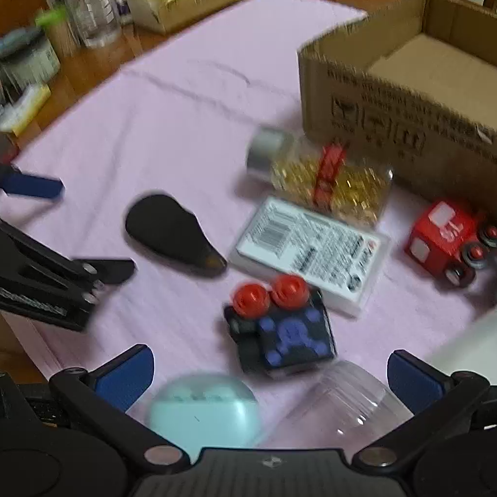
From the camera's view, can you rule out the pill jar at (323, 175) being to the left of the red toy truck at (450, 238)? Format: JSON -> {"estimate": "no"}
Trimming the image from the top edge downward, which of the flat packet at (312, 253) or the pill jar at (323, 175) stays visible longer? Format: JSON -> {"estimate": "the flat packet"}
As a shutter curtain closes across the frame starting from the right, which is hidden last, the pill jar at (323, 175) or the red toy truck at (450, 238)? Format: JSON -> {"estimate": "the pill jar"}
